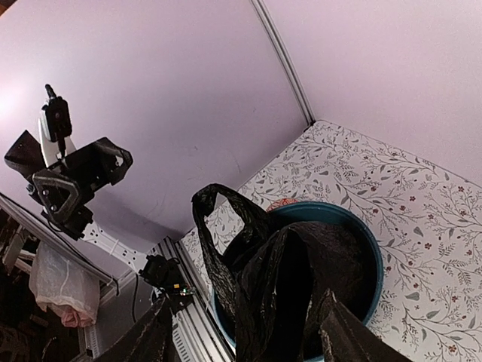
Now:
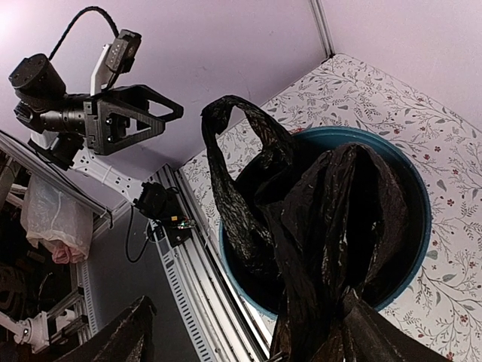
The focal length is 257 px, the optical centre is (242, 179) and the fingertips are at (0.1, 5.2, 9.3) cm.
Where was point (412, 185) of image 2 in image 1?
[368, 244]
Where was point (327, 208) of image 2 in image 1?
[270, 272]
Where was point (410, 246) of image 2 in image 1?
[367, 294]
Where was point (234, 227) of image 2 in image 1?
[222, 291]
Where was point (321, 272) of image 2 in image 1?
[260, 311]
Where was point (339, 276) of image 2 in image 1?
[271, 314]
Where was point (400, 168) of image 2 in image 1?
[357, 231]
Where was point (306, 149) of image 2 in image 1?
[281, 222]
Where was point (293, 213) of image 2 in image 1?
[247, 276]
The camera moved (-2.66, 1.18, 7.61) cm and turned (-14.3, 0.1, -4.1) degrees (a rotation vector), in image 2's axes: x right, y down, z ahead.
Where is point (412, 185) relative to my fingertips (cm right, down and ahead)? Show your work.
Same point in image 1: (368, 244)
Lens distortion: too large to triangulate
Depth by eye: about 24.2 cm
Right of the camera: about 18.8 cm
Down from the camera: about 0.7 cm
Offset = (right, down, depth) - fingertips = (18.8, 0.7, 24.2) - (0.1, 5.2, 9.3) = (18.7, -4.5, 14.9) cm
Is that point where the fingertips would close? no
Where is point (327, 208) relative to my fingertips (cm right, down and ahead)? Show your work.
Same point in image 1: (270, 272)
Lens distortion: small
With the camera's turn undone = (270, 272) rotated by (14.3, -0.1, 4.1) degrees = (264, 206)
Parallax in x = 264 - 327 = -63 px
Pixels from centre = 264 - 242 = 22 px
Depth = (focal length * move right - pixels from centre * move ahead) / parallax = (257 * (-2.66) - 22 * 7.61) / (-63) = (-683.62 - 167.42) / (-63) = -851.04 / (-63) = 13.5 cm
Right of the camera: about 4.7 cm
Down from the camera: about 1.6 cm
Offset = (right, down, depth) - fingertips = (4.7, 1.6, 13.5) - (0.1, 5.2, 9.3) = (4.6, -3.6, 4.2) cm
Is that point where the fingertips would close? no
